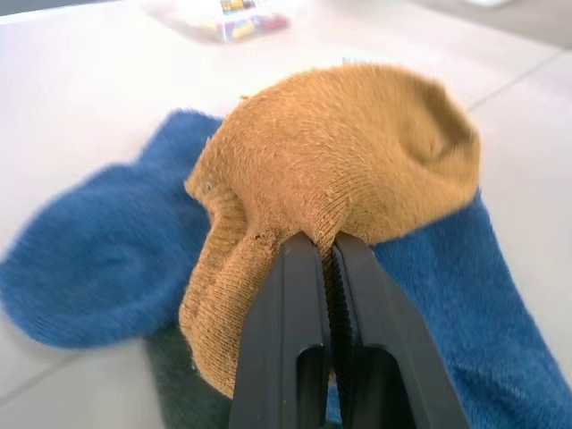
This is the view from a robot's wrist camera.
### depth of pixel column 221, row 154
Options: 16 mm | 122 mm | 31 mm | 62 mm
122 mm

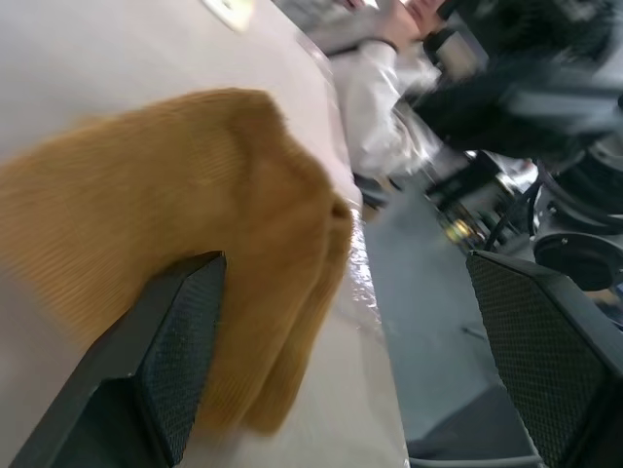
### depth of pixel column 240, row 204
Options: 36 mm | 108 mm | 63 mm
108 mm

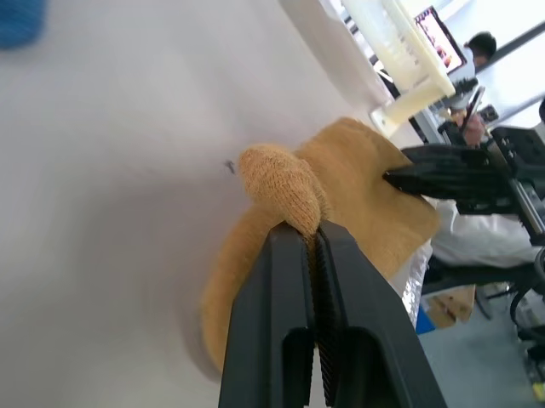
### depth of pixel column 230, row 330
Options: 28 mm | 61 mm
61 mm

